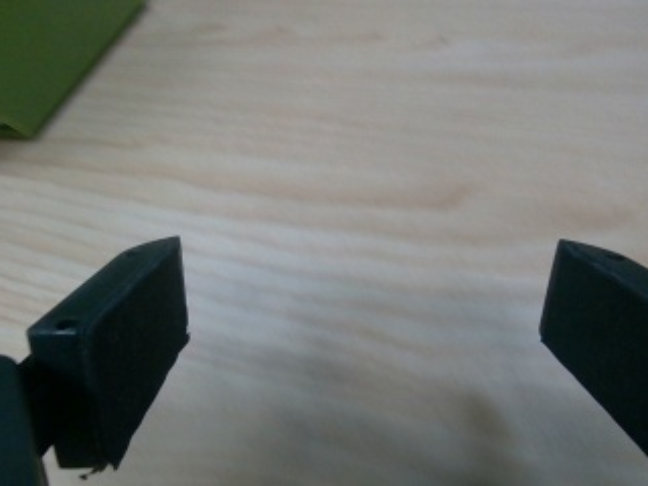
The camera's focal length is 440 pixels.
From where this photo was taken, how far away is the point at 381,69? It's roughly 20.3 centimetres from the lens.
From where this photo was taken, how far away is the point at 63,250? It's roughly 15.3 centimetres from the lens.
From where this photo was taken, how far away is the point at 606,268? It's roughly 7.7 centimetres from the lens.
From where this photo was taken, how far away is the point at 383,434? It's roughly 11.2 centimetres from the lens.
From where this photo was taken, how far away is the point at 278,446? It's roughly 11.2 centimetres from the lens.
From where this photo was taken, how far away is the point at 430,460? It's roughly 10.8 centimetres from the lens.
